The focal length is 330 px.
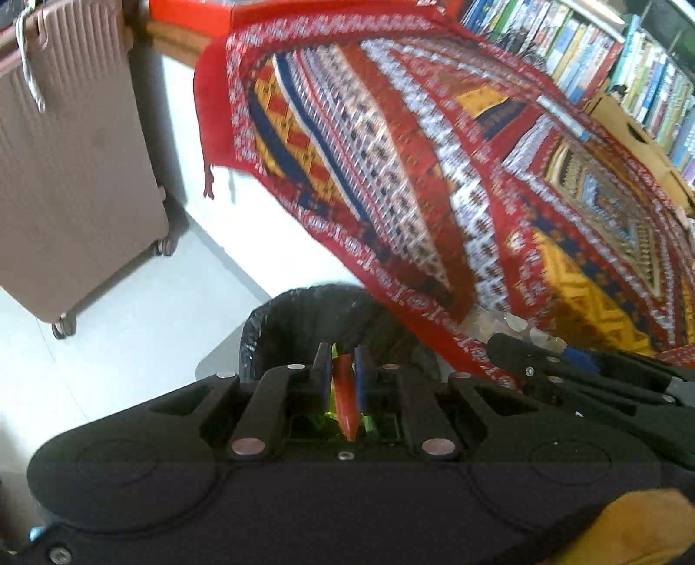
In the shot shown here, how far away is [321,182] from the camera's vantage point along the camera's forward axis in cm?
35.9

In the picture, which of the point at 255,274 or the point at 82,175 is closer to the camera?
the point at 82,175

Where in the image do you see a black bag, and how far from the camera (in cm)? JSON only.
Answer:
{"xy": [304, 322], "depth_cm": 50.7}

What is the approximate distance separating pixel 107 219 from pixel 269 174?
52.8 cm

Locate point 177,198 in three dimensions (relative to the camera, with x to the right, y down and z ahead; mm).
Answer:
(-506, -229, 870)

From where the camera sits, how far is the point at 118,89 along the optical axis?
1.411 ft

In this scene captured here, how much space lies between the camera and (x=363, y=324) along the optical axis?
532 mm

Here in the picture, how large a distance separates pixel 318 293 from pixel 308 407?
1.322ft

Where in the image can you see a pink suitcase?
[70,174]

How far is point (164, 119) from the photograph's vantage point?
59.4 cm

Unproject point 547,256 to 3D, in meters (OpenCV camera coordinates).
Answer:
(0.178, -0.016, 0.248)

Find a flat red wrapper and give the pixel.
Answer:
(345, 396)

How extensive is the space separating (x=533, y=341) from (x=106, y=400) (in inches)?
36.45

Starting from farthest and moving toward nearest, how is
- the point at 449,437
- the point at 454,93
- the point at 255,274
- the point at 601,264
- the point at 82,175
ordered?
the point at 255,274 > the point at 82,175 > the point at 454,93 > the point at 601,264 > the point at 449,437

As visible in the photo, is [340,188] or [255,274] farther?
[255,274]

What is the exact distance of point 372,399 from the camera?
0.09m

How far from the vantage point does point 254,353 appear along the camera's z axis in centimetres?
40.4

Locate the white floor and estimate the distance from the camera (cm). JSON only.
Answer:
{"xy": [130, 326], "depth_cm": 75.0}

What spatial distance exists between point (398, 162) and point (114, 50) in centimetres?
55.1

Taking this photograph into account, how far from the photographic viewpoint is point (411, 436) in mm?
63

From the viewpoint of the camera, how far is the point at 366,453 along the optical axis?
0.195 ft
